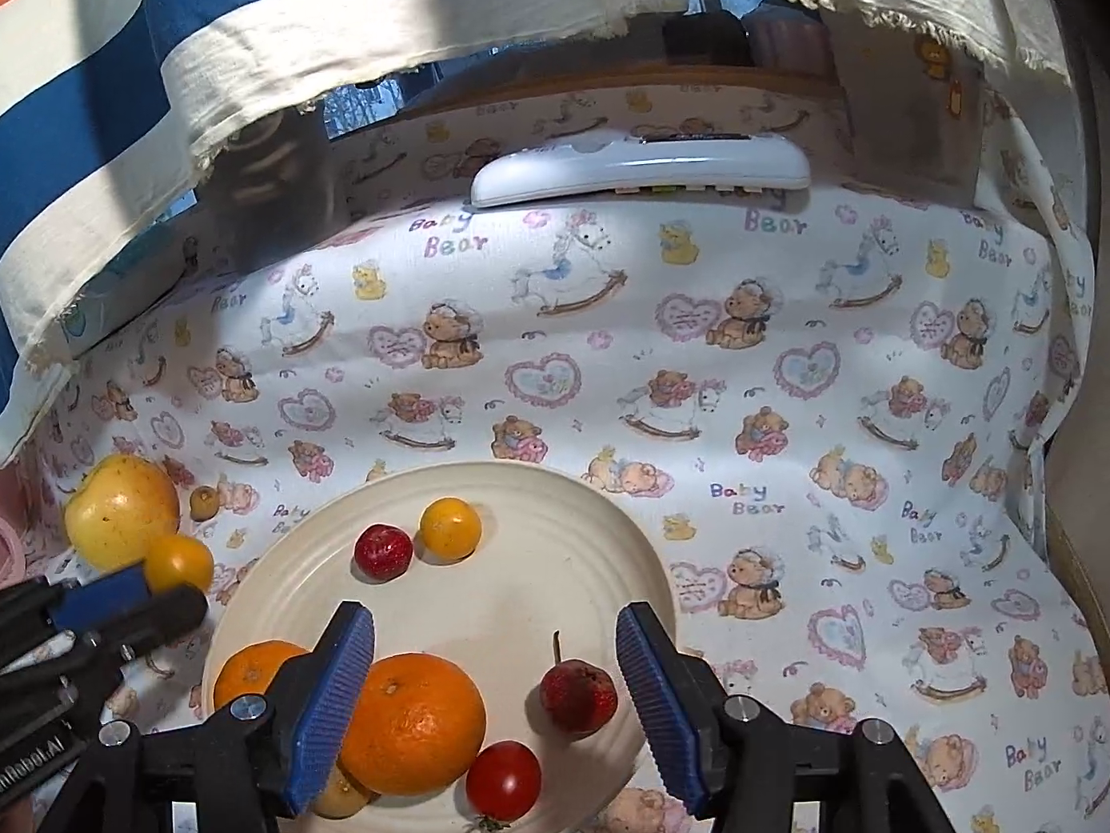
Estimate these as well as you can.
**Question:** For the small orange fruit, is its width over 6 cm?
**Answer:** no

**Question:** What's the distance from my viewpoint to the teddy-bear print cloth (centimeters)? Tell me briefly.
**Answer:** Maybe 21.4 cm.

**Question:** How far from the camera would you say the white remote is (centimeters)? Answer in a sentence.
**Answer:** The depth is 14.8 cm.

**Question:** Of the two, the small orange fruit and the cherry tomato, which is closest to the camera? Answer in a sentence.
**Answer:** The cherry tomato is nearer.

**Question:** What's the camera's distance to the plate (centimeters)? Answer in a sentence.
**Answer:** I'd say 21.8 cm.

